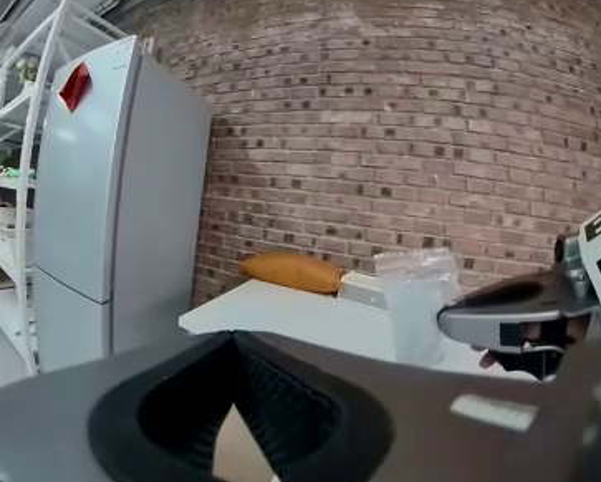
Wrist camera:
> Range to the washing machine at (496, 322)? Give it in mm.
No washing machine visible.
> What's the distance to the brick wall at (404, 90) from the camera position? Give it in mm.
930
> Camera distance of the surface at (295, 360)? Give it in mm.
87
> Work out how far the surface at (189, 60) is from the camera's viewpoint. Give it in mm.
1090
